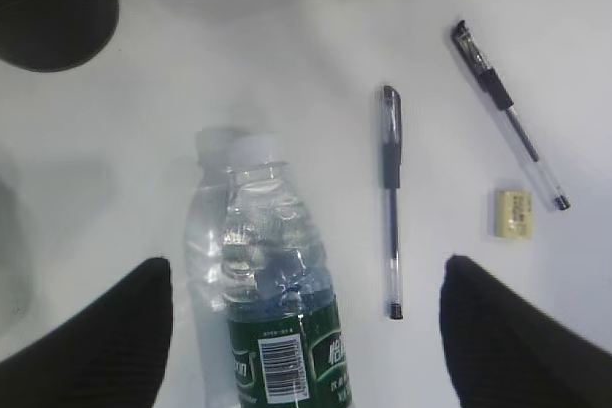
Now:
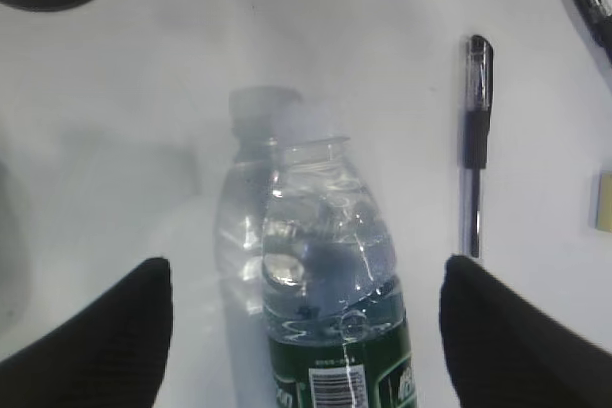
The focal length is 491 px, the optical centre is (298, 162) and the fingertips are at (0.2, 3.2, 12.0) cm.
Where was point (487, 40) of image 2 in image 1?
[394, 89]
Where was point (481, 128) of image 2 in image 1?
[394, 157]
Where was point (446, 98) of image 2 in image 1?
[366, 134]
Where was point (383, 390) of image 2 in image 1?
[316, 355]
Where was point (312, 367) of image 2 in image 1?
[261, 338]
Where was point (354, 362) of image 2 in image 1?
[292, 332]
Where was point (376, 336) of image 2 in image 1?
[309, 311]
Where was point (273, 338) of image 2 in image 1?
[230, 319]
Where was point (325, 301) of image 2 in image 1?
[269, 286]
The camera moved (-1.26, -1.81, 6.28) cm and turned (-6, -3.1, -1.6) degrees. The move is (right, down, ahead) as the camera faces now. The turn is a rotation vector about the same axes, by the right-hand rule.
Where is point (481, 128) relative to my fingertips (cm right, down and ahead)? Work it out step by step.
In image 1: (394, 157)
Lens distortion: small
Without the rotation = (394, 157) rotated by (6, 3.1, 1.6) degrees = (423, 108)
Parallax in x = 423 − 481 = -58 px
Pixels from centre = 423 − 298 = 125 px
Depth = (focal length × move right − pixels from centre × move ahead) / parallax = (491 × (-1.26) − 125 × 6.28) / (-58) = (-618.66 − 785) / (-58) = -1403.66 / (-58) = 24.2 cm
Right of the camera = (x − centre x) × depth / focal length = (481 − 298) × 24.2 / 491 = 9.0 cm
Down from the camera = (y − centre y) × depth / focal length = (128 − 162) × 24.2 / 491 = -1.7 cm
Offset = (right, down, depth) − fingertips = (9.0, -1.7, 24.2) − (0.2, 3.2, 12.0) = (8.8, -4.9, 12.2) cm
Between the fingers? no
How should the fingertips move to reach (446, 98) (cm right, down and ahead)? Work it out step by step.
In image 1: (366, 134)
Lens distortion: small
Without the rotation = (366, 134) rotated by (6, 3.1, 1.6) degrees = (396, 84)
Parallax in x = 396 − 446 = -50 px
Pixels from centre = 396 − 298 = 98 px
Depth = (focal length × move right − pixels from centre × move ahead) / parallax = (491 × (-1.26) − 98 × 6.28) / (-50) = (-618.66 − 615.44) / (-50) = -1234.1 / (-50) = 24.7 cm
Right of the camera = (x − centre x) × depth / focal length = (446 − 298) × 24.7 / 491 = 7.4 cm
Down from the camera = (y − centre y) × depth / focal length = (98 − 162) × 24.7 / 491 = -3.2 cm
Offset = (right, down, depth) − fingertips = (7.4, -3.2, 24.7) − (0.2, 3.2, 12.0) = (7.2, -6.4, 12.7) cm
Between the fingers? no
